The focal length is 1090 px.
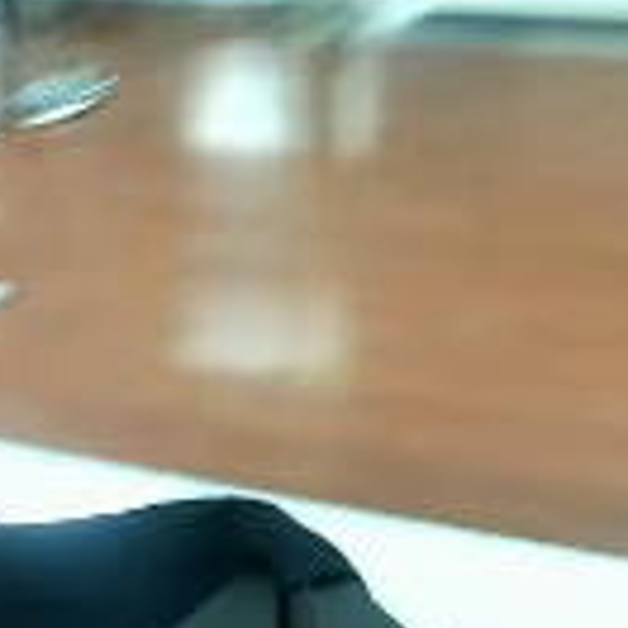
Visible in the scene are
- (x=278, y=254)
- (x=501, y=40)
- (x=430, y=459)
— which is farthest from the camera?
(x=501, y=40)

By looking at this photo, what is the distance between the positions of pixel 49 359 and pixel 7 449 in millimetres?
125

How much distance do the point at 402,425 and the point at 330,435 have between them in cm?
6.5

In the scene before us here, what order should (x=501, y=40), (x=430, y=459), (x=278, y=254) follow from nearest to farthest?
(x=430, y=459) → (x=278, y=254) → (x=501, y=40)

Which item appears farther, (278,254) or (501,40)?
(501,40)

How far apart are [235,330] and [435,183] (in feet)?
1.108

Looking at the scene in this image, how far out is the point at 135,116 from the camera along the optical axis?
57.60 inches

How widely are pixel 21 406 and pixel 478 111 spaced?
0.707m

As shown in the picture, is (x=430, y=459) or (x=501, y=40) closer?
(x=430, y=459)

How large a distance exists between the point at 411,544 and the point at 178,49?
962 mm

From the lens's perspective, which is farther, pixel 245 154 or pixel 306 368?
pixel 245 154

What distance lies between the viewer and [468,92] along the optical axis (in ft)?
4.753

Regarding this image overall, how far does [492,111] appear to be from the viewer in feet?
4.615

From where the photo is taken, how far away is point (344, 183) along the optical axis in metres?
1.305

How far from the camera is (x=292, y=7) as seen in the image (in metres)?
1.683

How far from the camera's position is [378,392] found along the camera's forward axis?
3.350 ft

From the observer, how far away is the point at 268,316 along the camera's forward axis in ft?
3.661

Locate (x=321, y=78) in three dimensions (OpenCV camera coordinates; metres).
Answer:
(0.009, -0.321, 1.509)

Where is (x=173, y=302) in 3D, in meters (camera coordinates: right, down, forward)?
(-0.148, -0.012, 1.144)

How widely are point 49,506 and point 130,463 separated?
8.1cm

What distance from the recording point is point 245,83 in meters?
1.510

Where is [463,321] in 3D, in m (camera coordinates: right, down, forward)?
(0.149, 0.007, 1.093)

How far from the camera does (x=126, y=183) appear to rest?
1.336 meters
